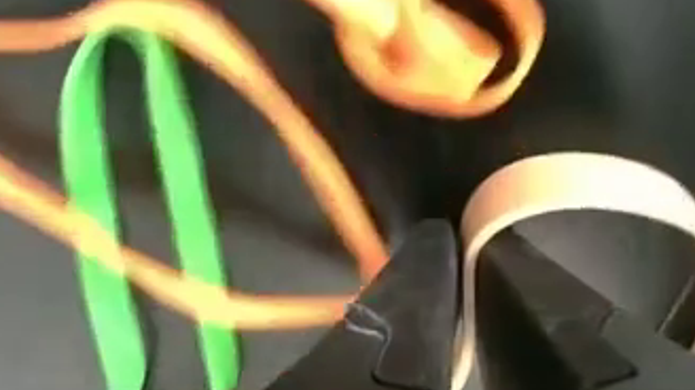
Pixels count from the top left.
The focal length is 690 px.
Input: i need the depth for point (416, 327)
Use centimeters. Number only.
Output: 7.0
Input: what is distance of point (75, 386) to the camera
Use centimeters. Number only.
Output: 13.0
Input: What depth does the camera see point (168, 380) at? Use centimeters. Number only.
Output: 12.5
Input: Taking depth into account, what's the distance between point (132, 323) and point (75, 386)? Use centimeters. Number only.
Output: 2.2
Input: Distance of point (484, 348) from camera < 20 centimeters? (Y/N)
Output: Y
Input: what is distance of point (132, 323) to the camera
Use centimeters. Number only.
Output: 11.8
